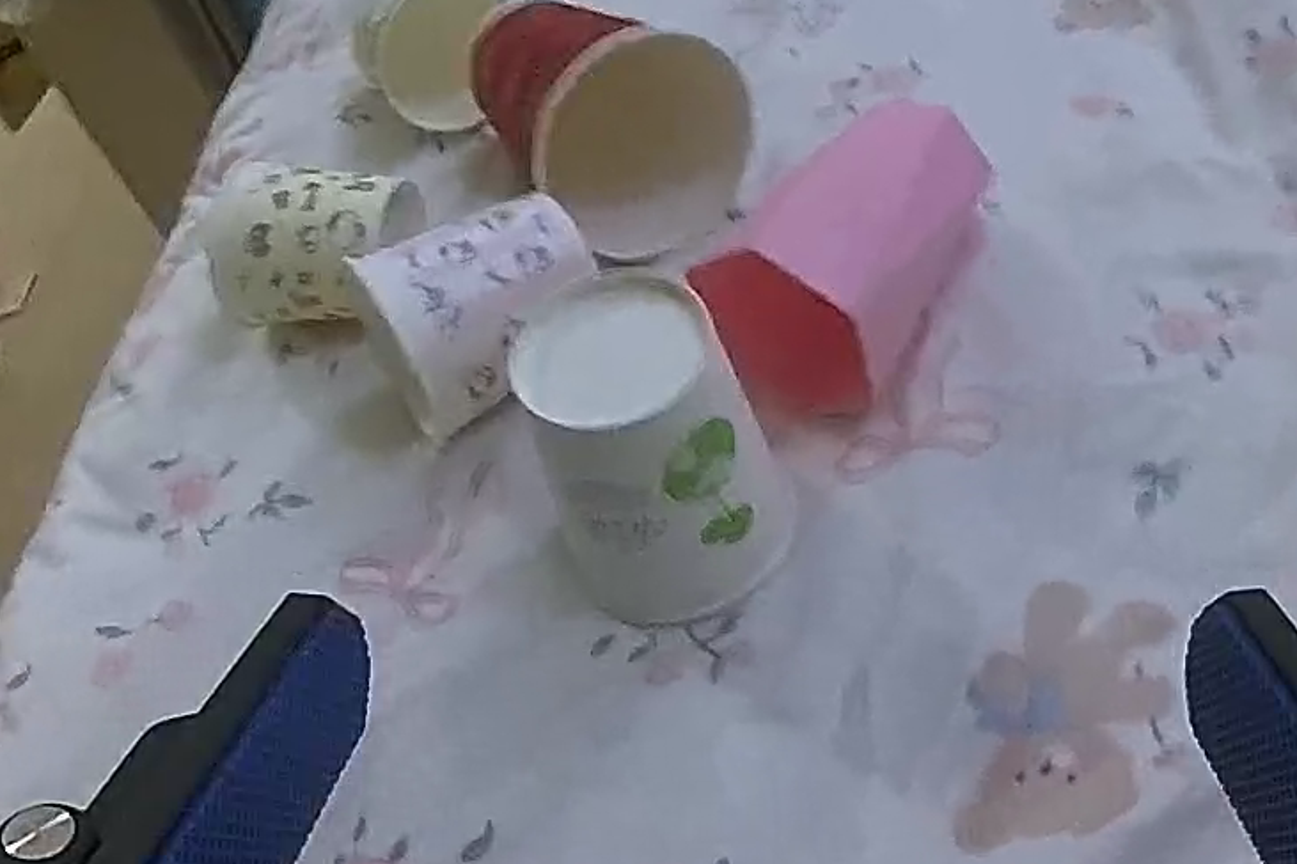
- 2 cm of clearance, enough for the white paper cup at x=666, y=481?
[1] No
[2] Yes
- [1]
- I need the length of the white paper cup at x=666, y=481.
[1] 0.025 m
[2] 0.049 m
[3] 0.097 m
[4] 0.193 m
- [3]
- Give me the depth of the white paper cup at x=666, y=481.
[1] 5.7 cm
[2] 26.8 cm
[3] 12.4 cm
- [2]
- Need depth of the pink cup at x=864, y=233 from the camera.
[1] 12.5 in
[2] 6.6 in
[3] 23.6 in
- [1]
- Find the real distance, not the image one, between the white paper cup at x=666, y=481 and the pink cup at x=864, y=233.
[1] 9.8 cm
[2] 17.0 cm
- [1]
